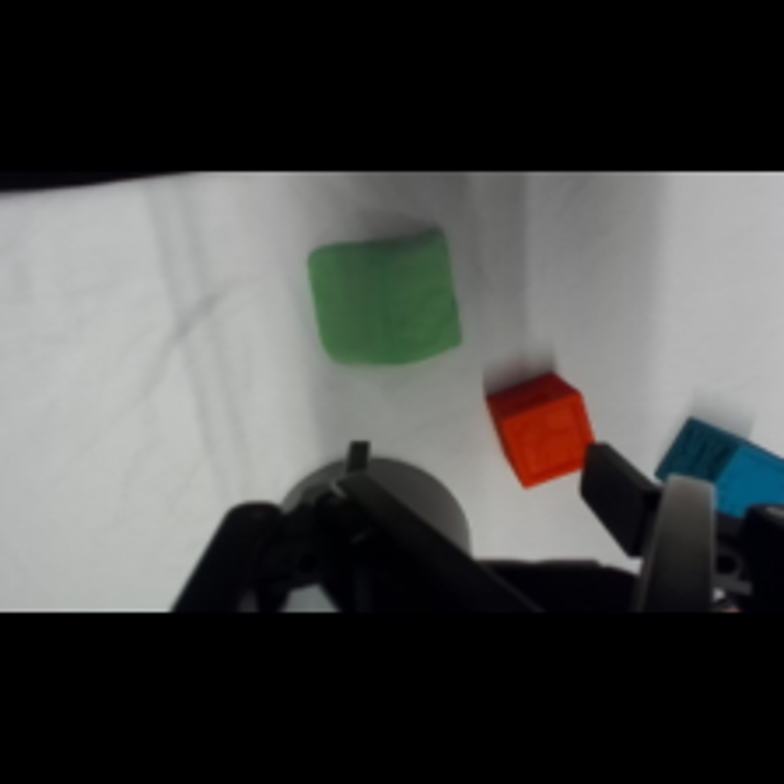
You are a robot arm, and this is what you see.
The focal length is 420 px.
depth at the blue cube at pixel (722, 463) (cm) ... 29.7
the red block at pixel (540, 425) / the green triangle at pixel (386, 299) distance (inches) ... 5.3
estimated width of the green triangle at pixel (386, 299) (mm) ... 95
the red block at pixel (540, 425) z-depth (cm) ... 28.5
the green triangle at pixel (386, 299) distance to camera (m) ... 0.281
